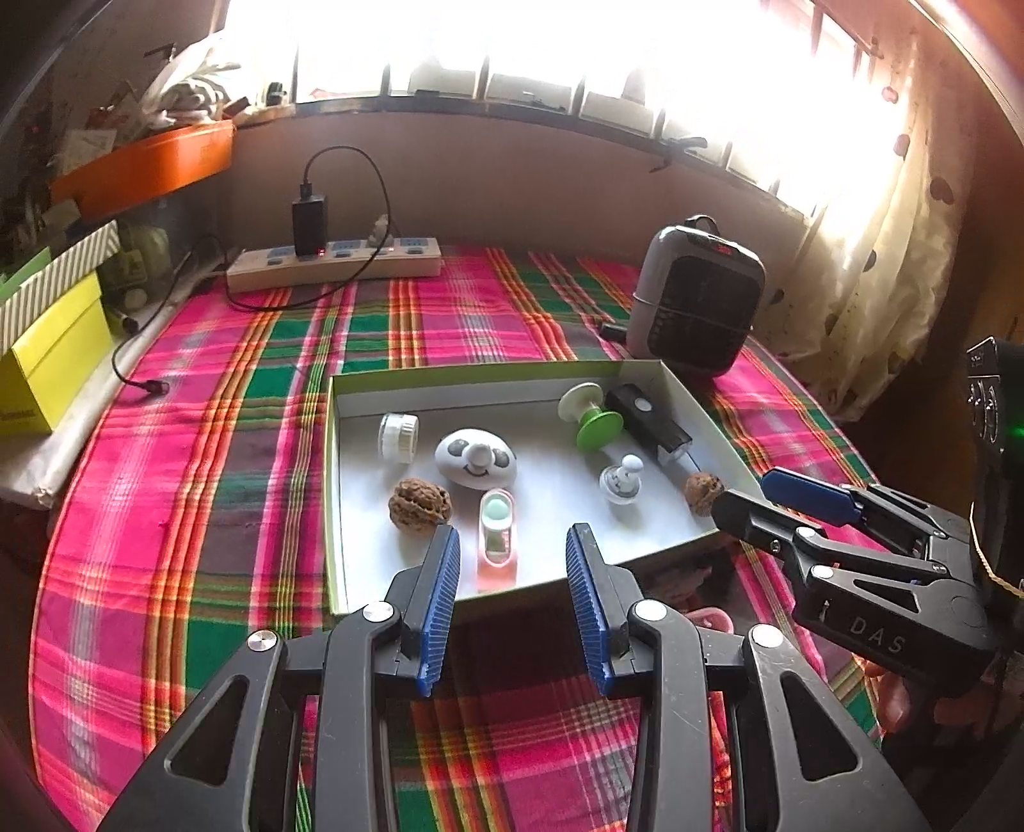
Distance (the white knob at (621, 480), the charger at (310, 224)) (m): 0.402
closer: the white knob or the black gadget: white knob
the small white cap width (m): 0.022
